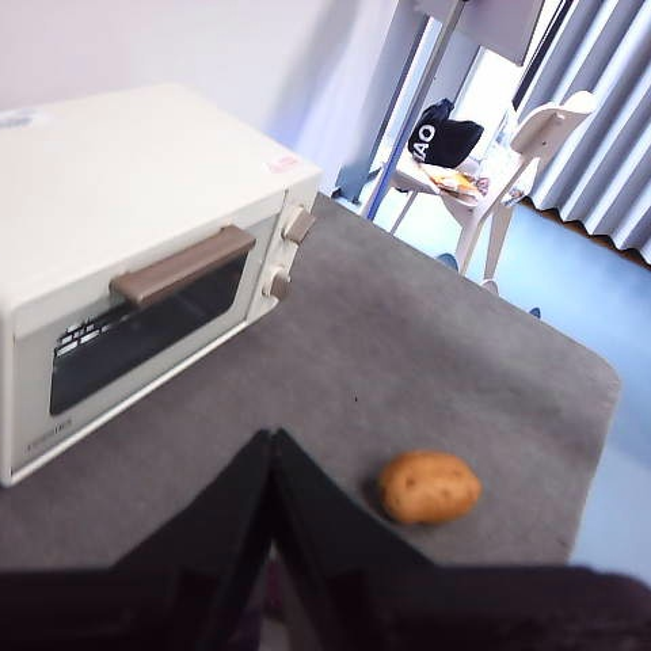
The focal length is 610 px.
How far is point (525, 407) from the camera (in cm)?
73.8
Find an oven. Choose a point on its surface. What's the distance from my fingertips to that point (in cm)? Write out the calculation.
Where the fingertips would meet: at (275, 474), depth ≈ 12.3 cm
Oven: at (58, 259), depth ≈ 39.3 cm
Forward = object depth - fingertip depth = 39.3 - 12.3 = 27.0 cm
Right of the fingertips ≈ -13.6 cm
Down from the fingertips ≈ -7.2 cm
Total distance = √(forward² + right² + down²) = √(27.0² + (-13.6)² + (-7.2)²) = 31.1 cm
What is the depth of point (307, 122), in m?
1.42
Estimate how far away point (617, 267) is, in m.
2.97
